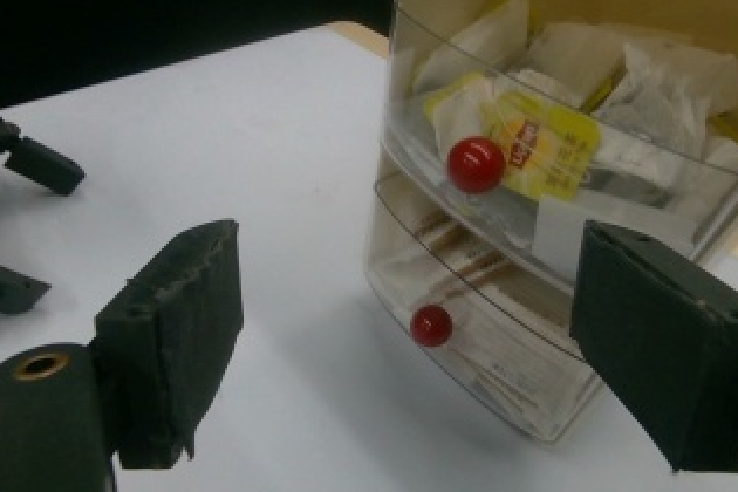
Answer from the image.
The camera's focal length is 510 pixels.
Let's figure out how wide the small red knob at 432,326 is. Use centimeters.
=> Roughly 1.6 centimeters.
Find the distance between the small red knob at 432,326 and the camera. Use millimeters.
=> Roughly 204 millimeters.
